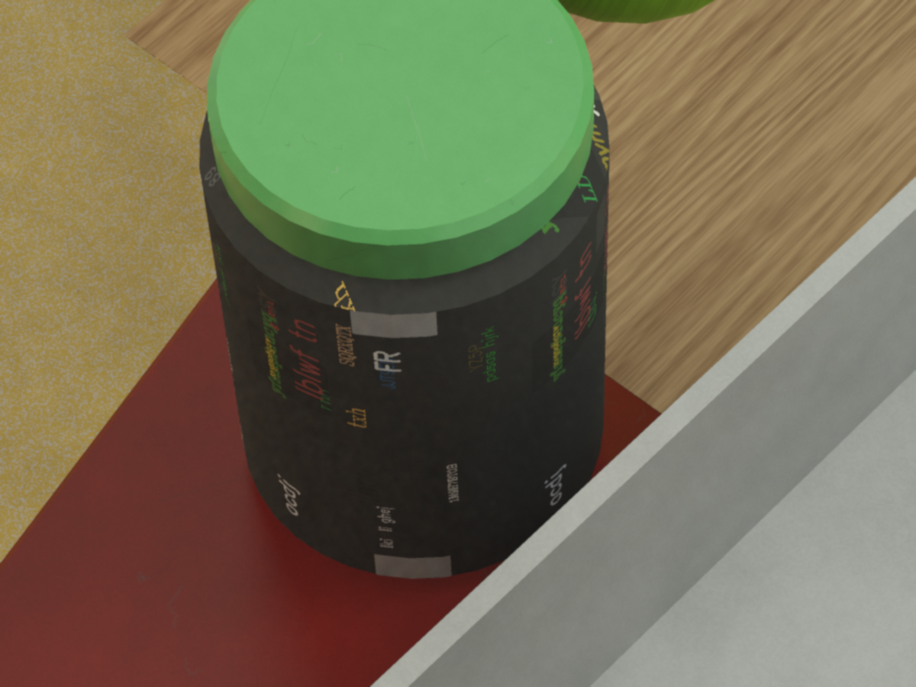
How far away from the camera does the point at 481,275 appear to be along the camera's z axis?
0.587 meters

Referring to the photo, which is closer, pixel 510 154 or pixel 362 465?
pixel 510 154

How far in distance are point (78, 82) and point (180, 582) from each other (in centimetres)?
95.7

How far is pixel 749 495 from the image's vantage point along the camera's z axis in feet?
2.178

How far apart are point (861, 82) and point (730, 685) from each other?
0.553ft

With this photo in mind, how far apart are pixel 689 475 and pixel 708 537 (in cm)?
3.6

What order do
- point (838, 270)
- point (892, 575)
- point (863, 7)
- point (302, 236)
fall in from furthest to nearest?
point (863, 7) → point (892, 575) → point (838, 270) → point (302, 236)

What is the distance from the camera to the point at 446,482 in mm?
638

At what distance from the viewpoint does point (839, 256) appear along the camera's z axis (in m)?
0.630

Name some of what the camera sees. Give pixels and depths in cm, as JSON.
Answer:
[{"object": "jar", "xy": [411, 270], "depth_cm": 58.0}]

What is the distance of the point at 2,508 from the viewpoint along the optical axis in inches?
57.70

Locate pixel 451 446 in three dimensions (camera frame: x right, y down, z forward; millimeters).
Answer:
(-1, 21, 627)

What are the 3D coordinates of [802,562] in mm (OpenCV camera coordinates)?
(74, 47, 673)

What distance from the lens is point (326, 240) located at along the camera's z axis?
1.891 feet

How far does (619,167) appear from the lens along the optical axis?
737mm

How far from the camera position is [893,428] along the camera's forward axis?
2.269 feet

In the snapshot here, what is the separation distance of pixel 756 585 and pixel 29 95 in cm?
99.2

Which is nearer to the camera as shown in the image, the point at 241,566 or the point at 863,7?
the point at 241,566
